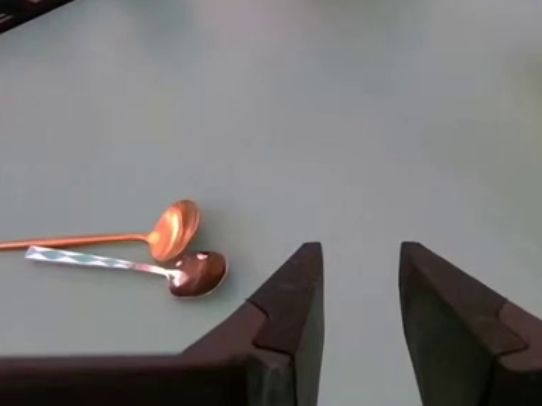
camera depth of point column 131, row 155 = 42.6 cm
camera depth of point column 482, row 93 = 35.8 cm
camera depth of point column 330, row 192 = 35.1 cm
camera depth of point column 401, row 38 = 41.3 cm
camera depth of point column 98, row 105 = 47.5 cm
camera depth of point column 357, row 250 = 32.1 cm
